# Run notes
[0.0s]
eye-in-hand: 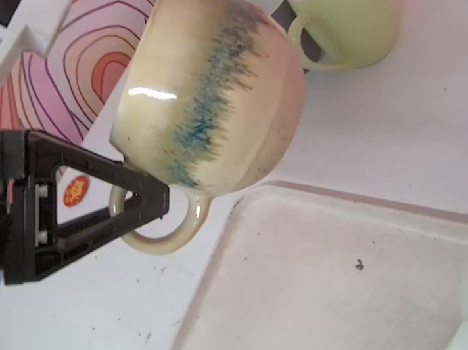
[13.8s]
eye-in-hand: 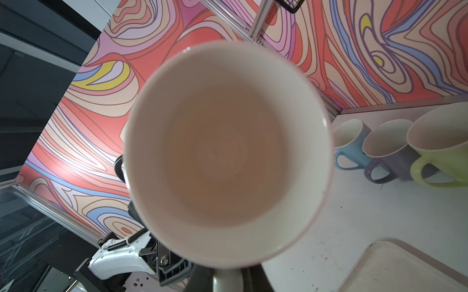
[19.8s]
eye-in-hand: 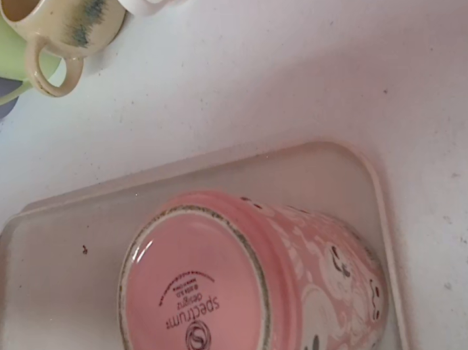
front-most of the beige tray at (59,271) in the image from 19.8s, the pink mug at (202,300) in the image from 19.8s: The pink mug.
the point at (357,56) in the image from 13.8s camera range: 452 mm.
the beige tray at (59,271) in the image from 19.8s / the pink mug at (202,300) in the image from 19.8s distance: 267 mm.
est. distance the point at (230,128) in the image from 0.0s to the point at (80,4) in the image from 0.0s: 630 mm.
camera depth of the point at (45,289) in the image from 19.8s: 398 mm.
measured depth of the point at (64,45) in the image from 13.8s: 2158 mm.
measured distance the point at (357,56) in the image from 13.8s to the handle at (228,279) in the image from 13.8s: 605 mm.
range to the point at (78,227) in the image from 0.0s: 229 mm.
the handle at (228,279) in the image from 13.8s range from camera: 62 mm.
